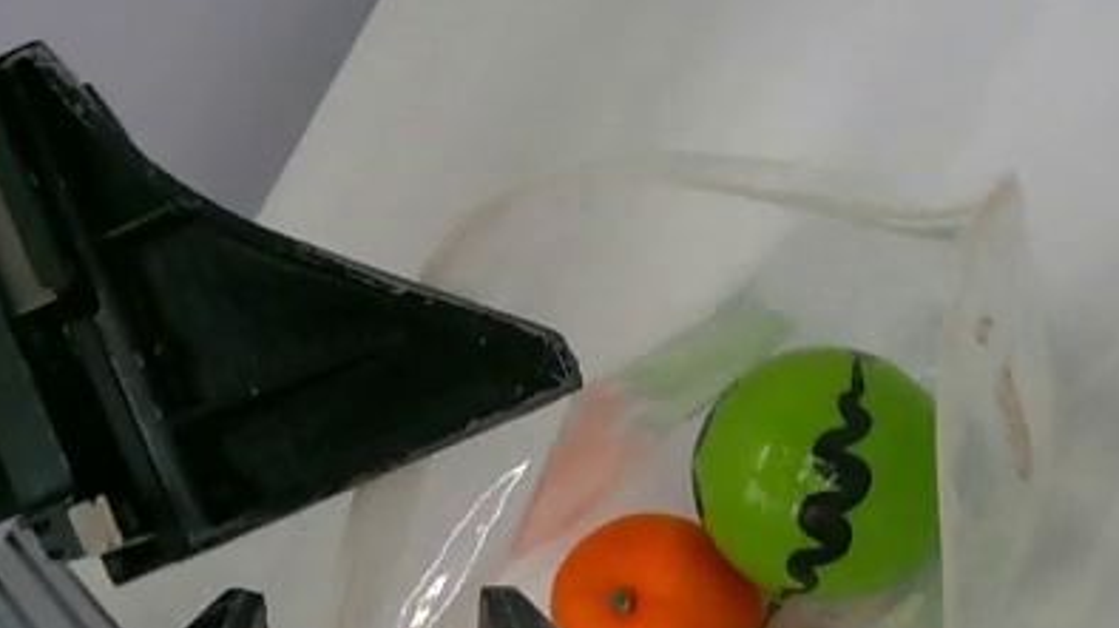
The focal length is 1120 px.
Q1. If a crop mistakenly cut the green ball out of the photo, which half was removed, right or left?
A1. right

Q2. To move the view from the small orange located at (646, 601) over to the green ball, should the frame pan right or left?
A2. right

